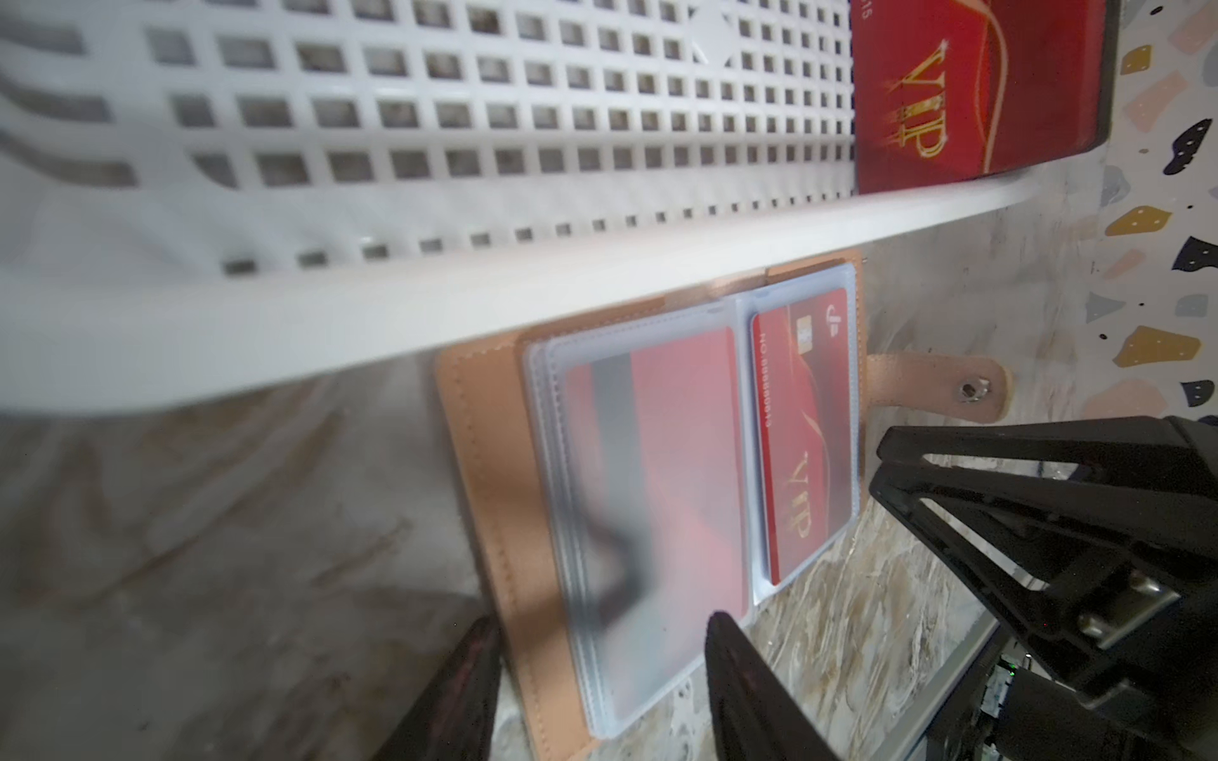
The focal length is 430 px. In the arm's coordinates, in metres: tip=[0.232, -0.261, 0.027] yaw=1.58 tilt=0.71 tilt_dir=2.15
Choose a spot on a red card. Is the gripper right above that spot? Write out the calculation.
Red card: pixel (801, 334)
Where the gripper would land: (583, 619)
Error right in the picture: about 0.079 m
Error up in the picture: about 0.063 m
Picture right, in the arm's axes = (cos(yaw), sin(yaw)) = (cos(1.58), sin(1.58)) = (-0.009, 1.000)
Picture up, in the arm's axes = (-sin(yaw), cos(yaw)) = (-1.000, -0.009)
Move = error right * picture right + error up * picture up = 0.079 * (-0.009, 1.000) + 0.063 * (-1.000, -0.009) = (-0.064, 0.078) m
Goal = tip + move = (0.232, -0.261) + (-0.064, 0.078) = (0.168, -0.183) m
Distance to move = sqrt((-0.064)^2 + 0.078^2) = 0.101 m
Lined up (within 0.02 m)? 0.101 >= 0.02, so no
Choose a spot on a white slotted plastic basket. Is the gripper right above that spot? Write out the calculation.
White slotted plastic basket: pixel (268, 167)
Where the gripper would land: (583, 619)
Error right in the picture: about -0.053 m
Error up in the picture: about 0.086 m
Picture right, in the arm's axes = (cos(yaw), sin(yaw)) = (cos(1.58), sin(1.58)) = (-0.009, 1.000)
Picture up, in the arm's axes = (-sin(yaw), cos(yaw)) = (-1.000, -0.009)
Move = error right * picture right + error up * picture up = -0.053 * (-0.009, 1.000) + 0.086 * (-1.000, -0.009) = (-0.086, -0.054) m
Goal = tip + move = (0.232, -0.261) + (-0.086, -0.054) = (0.146, -0.315) m
Distance to move = sqrt((-0.086)^2 + (-0.054)^2) = 0.102 m
Lined up (within 0.02 m)? 0.102 >= 0.02, so no
